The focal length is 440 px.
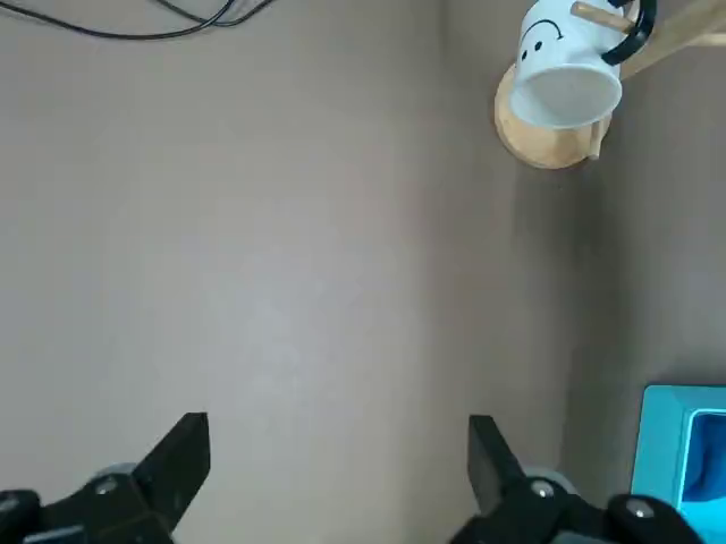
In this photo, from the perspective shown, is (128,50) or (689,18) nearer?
(689,18)

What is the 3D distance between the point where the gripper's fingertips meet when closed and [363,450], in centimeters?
51.8

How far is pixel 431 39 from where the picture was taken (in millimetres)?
565

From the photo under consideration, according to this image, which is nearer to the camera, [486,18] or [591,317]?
[486,18]

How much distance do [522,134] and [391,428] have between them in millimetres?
442

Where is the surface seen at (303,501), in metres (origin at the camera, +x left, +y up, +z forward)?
(0.090, -0.329, 0.644)

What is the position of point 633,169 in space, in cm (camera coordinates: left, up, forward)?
(-36.0, 14.6, 58.6)

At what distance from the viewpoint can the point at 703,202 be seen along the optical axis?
591 millimetres

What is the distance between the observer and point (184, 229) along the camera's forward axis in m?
0.595

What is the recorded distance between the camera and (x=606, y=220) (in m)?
0.594

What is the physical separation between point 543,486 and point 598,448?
651 millimetres

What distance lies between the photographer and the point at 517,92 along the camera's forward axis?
402mm

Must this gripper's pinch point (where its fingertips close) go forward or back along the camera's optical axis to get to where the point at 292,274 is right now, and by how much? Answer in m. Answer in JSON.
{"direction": "forward", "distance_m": 0.447}

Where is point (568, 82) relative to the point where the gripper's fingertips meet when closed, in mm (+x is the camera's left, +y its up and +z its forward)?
(-184, 220, 219)

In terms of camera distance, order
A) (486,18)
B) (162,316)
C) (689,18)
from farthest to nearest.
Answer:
(162,316) > (486,18) > (689,18)

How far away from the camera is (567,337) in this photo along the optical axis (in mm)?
614

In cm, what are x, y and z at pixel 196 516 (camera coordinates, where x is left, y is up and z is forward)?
(24.9, -35.3, 64.7)

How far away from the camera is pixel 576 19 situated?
1.166 ft

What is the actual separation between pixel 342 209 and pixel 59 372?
1.521 feet

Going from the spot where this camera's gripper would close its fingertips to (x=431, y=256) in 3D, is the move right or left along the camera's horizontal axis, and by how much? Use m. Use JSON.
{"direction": "right", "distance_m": 0.099}

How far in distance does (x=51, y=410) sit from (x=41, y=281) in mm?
188

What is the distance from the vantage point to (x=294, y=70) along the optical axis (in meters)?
0.569

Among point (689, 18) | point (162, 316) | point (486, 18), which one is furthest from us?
point (162, 316)

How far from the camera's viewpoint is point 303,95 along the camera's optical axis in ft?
1.881

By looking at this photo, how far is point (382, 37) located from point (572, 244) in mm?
372

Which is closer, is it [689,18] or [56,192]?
[689,18]

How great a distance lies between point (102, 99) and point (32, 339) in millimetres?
347
